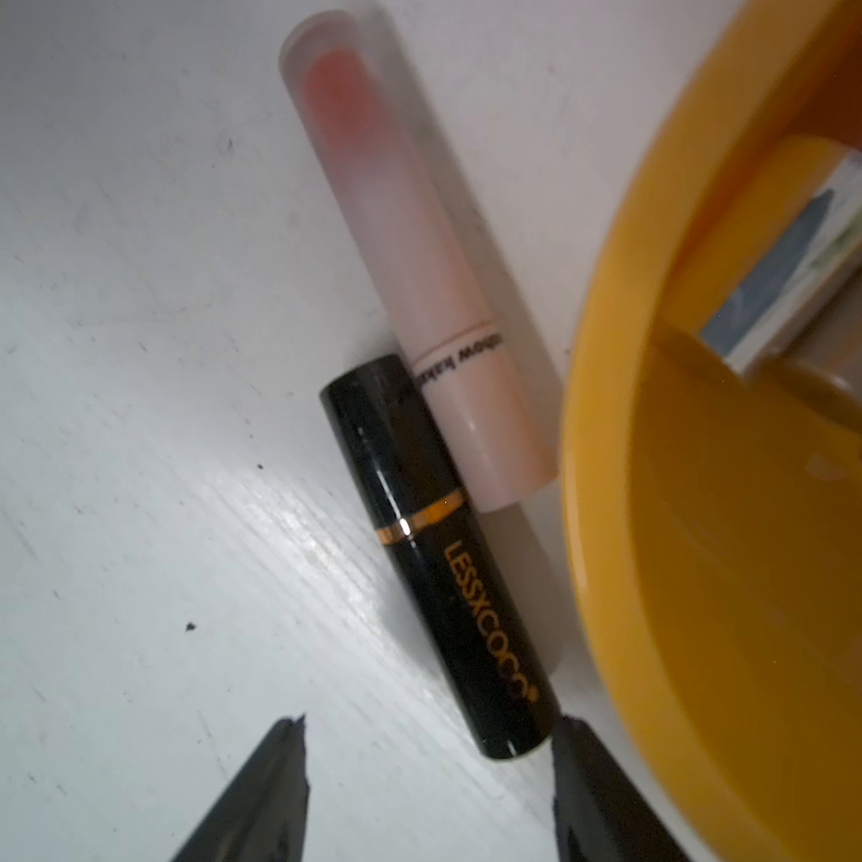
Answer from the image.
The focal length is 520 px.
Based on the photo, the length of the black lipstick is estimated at 7.9cm.
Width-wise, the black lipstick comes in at 1.8cm.
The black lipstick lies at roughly 10.0cm from the camera.
